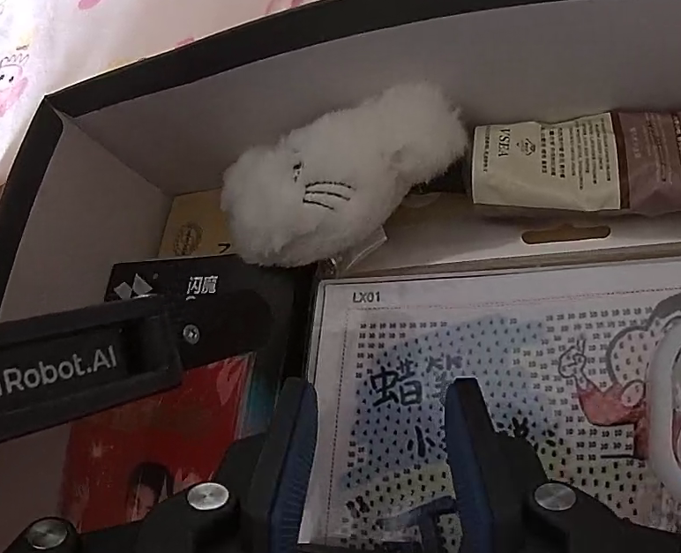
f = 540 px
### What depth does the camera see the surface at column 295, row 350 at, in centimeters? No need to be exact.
18cm

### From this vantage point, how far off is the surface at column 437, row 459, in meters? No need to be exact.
0.15m

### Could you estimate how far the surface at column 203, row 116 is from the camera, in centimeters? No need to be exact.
20cm

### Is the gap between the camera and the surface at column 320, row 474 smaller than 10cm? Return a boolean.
false

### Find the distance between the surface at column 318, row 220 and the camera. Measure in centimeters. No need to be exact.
16cm

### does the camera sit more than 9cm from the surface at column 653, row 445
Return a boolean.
true

